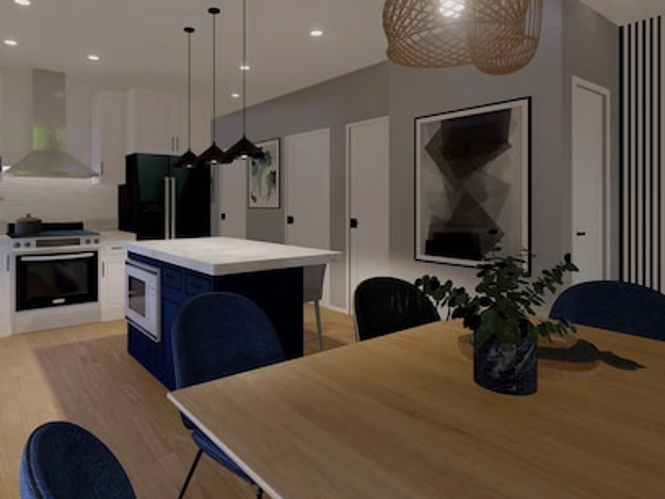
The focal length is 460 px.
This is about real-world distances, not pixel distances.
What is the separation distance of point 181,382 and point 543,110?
2833 millimetres

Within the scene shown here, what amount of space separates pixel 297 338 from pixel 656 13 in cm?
331

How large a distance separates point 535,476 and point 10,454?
92.2 inches

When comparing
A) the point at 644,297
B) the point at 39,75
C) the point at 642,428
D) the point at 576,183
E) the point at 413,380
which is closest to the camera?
the point at 642,428

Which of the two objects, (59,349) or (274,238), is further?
(274,238)

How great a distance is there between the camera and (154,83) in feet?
15.1

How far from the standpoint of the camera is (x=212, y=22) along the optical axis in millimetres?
3178

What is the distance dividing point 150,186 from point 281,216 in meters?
1.61

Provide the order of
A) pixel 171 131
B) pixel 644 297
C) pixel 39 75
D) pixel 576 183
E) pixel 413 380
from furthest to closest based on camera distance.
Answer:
pixel 171 131 > pixel 39 75 > pixel 576 183 > pixel 644 297 > pixel 413 380

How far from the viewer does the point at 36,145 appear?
425 centimetres

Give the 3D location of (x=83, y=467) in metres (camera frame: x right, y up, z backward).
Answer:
(-0.40, -0.35, -0.70)

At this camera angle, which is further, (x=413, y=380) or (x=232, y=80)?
(x=232, y=80)

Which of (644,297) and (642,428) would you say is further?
(644,297)

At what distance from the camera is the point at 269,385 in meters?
1.19

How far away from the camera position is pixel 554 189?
3.11 m

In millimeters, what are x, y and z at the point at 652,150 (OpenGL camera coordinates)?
(2247, 713, -3563)

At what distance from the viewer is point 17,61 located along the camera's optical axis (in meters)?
3.76

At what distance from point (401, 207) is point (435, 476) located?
3377 millimetres

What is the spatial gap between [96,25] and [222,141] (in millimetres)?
3366

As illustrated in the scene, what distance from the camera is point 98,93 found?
14.6ft

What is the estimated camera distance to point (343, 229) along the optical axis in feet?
16.1

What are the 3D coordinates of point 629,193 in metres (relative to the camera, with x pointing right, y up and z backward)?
(2.16, 0.43, -3.68)

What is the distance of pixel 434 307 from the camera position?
2.13 metres
